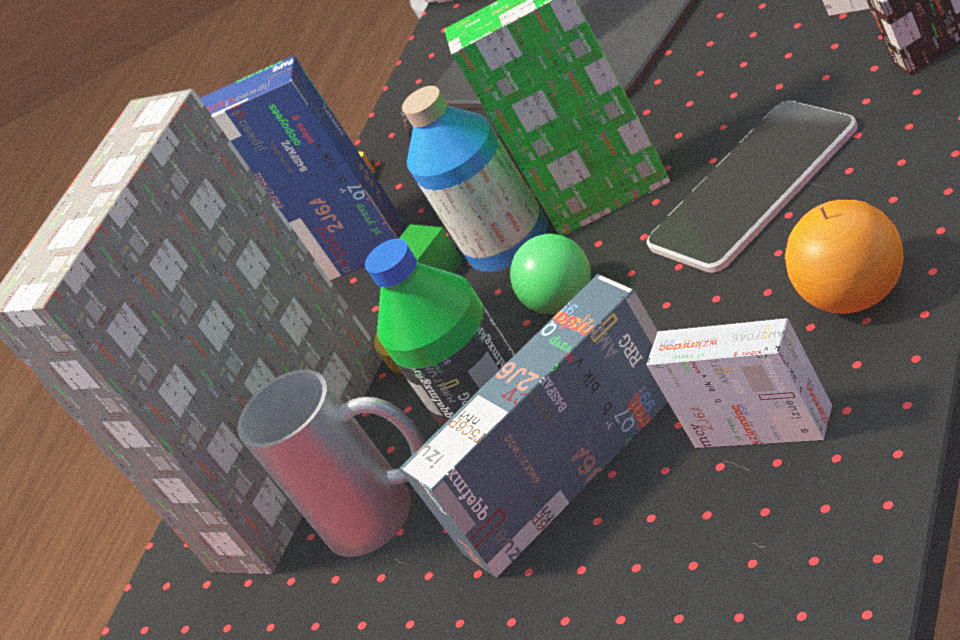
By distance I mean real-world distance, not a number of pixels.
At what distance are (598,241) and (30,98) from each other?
3010 mm

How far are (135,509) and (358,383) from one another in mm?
1557

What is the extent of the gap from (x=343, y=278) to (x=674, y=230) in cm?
30.4

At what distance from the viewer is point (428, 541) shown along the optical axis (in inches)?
45.17

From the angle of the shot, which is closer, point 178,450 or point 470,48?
point 178,450

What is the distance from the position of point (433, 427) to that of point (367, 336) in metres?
0.107

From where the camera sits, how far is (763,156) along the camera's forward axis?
1.259 m

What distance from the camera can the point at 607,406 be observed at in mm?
1104

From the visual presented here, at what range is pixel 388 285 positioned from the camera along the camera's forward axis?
1093 mm

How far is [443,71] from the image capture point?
1.583 m

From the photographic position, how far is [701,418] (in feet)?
3.507

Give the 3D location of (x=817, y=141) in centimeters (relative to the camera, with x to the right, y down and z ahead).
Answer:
(23.9, -12.6, 124.2)

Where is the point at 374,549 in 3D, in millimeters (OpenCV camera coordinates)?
(-70, 153, 1165)

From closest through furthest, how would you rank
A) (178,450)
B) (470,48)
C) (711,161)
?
(178,450), (470,48), (711,161)

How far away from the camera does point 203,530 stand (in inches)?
46.64

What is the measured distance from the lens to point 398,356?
111.4 centimetres

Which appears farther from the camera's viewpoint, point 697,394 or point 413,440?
point 413,440
